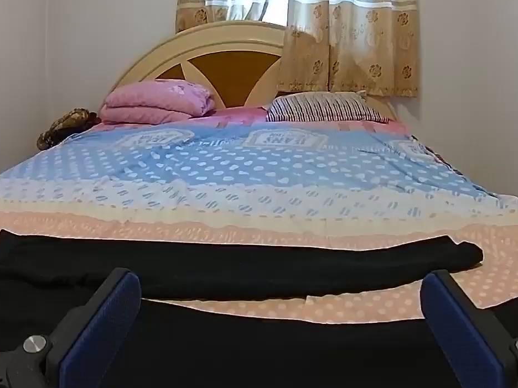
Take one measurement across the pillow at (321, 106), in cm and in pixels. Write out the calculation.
Actual size ≈ 53.9 cm
Edges: (269, 106), (372, 107)
Size in the image = √((372 − 269)² + (107 − 106)²) = 103 px
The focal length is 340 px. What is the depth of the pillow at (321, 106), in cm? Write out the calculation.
Distance = focal length × actual size ÷ size in the image = 340 × 53.9 ÷ 103 = 177.9 cm
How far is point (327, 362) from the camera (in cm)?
29.9
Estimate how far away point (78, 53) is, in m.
2.007
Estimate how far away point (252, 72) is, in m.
1.987
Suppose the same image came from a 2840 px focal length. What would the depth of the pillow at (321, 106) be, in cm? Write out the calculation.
Distance = focal length × actual size ÷ size in the image = 2840 × 53.9 ÷ 103 = 1486.2 cm
